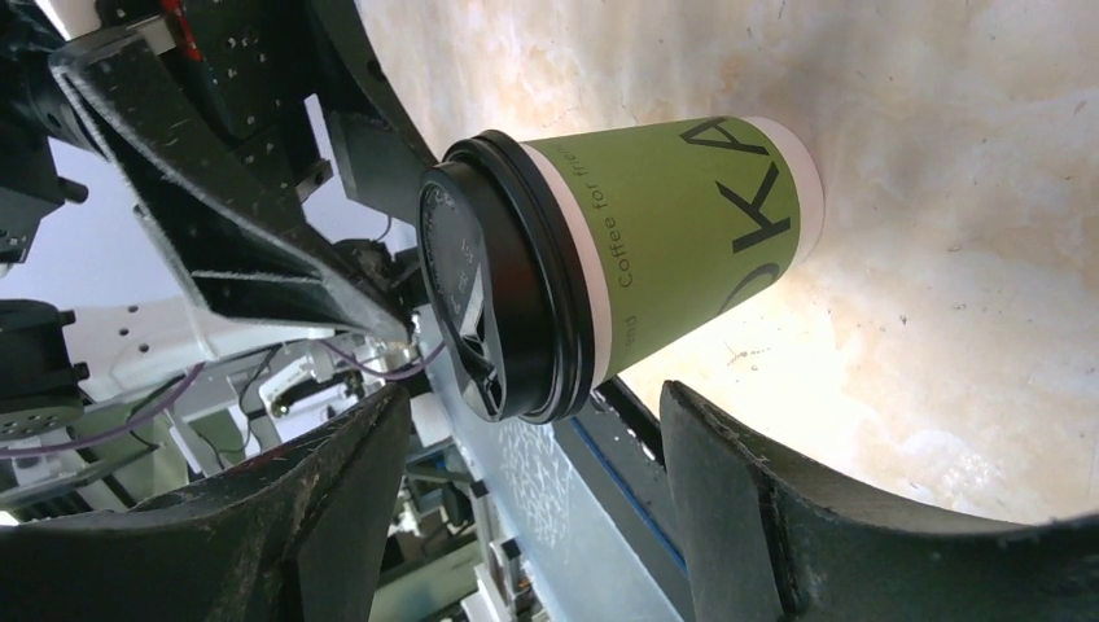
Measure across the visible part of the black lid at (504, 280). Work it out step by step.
Physical size ≈ 8.2 cm
Edges: (457, 144), (553, 419)
Size in the image = √((553 - 457)² + (419 - 144)²) = 291 px
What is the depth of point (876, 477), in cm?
20.8
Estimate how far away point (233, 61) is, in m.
0.19
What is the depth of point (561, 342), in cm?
14.0
